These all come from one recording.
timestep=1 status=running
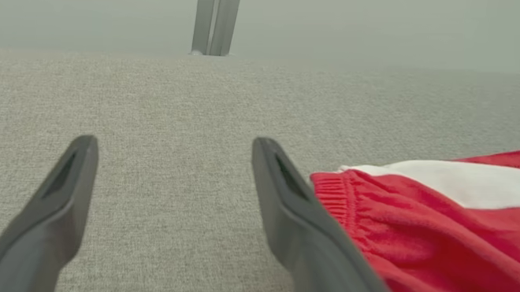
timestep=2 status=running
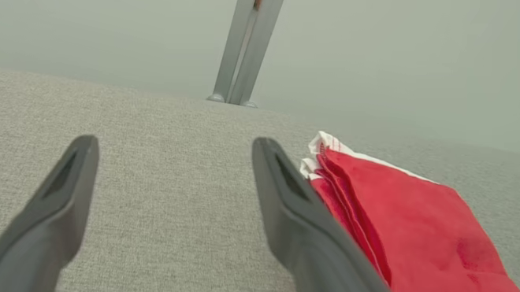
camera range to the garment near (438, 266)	26.3 centimetres
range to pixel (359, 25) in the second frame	76.8 centimetres
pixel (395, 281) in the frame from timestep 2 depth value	22.5 centimetres
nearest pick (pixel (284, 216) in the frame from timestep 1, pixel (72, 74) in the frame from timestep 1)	Pixel (284, 216) in the frame from timestep 1
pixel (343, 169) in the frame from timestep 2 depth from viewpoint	26.8 centimetres
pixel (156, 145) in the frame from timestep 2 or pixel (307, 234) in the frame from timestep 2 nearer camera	Pixel (307, 234) in the frame from timestep 2
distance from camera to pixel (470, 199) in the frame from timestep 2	43.2 centimetres
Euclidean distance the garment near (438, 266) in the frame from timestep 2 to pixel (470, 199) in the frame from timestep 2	19.5 centimetres
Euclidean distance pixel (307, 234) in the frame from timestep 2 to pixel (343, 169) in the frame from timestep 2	19.1 centimetres
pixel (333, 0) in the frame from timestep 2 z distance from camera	73.1 centimetres
